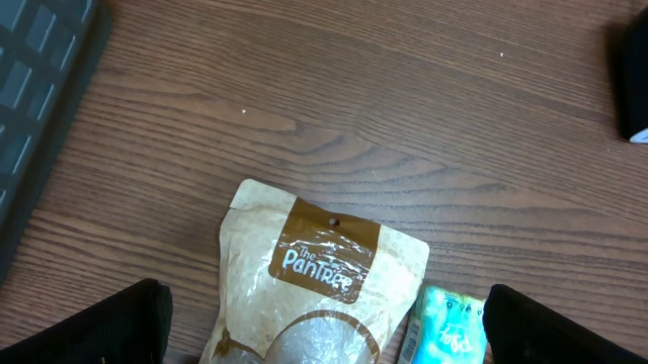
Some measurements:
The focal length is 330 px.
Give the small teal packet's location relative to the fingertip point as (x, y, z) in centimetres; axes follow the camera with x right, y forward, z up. [8.6, 13.4, -7.7]
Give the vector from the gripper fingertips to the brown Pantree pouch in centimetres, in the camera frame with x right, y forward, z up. [-0.1, 13.4, -2.8]
